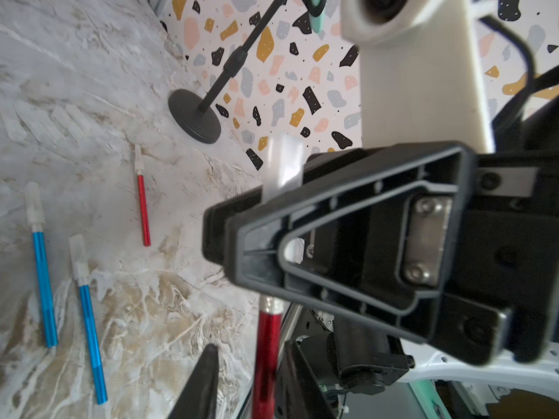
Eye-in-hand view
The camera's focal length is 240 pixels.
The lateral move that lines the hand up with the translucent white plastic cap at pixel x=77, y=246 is 0.16 m to the left.
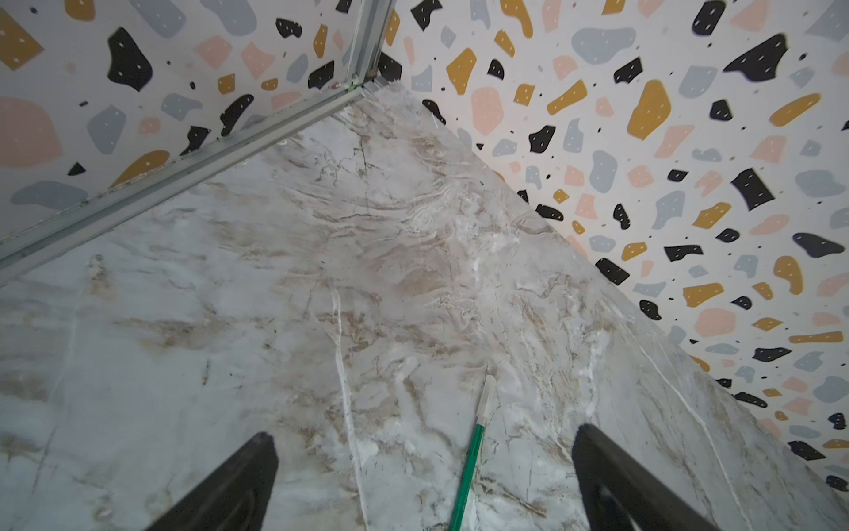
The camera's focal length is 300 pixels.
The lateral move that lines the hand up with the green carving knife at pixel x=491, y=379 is 0.07 m to the right.
